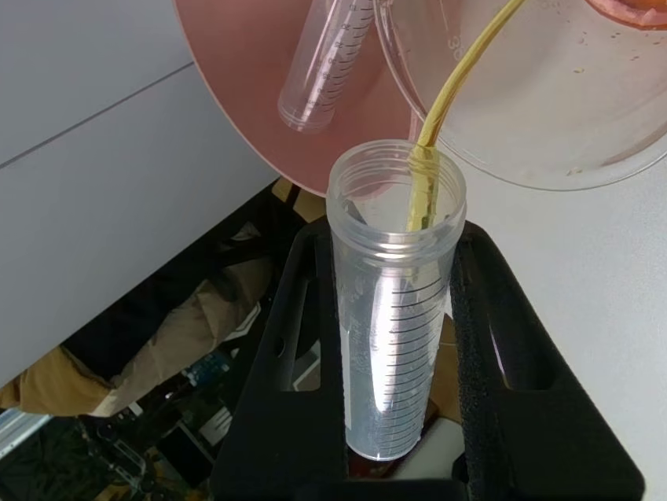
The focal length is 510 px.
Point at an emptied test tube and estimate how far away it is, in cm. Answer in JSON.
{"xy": [339, 18], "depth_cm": 23.1}
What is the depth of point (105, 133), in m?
0.41
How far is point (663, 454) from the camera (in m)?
0.33
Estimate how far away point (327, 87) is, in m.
0.26
